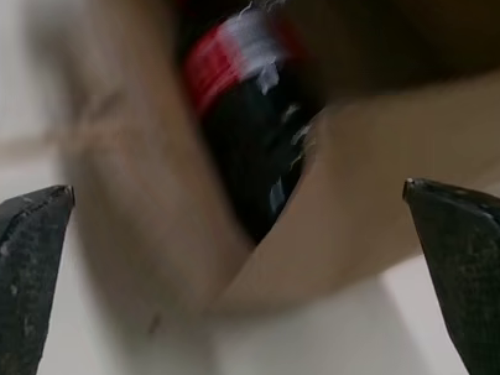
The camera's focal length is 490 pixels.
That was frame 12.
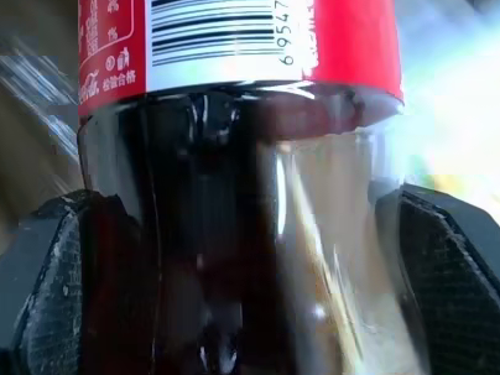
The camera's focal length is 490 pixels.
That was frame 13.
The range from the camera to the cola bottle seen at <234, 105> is 3 in.
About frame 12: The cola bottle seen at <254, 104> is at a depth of 8 in.
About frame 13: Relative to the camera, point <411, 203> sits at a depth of 4 in.
